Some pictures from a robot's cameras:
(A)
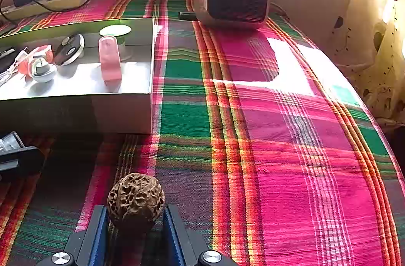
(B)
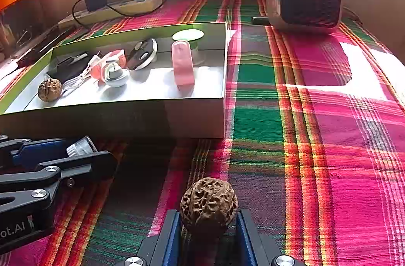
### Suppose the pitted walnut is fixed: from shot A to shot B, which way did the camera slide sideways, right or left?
left

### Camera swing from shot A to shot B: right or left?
left

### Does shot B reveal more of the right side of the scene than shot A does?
no

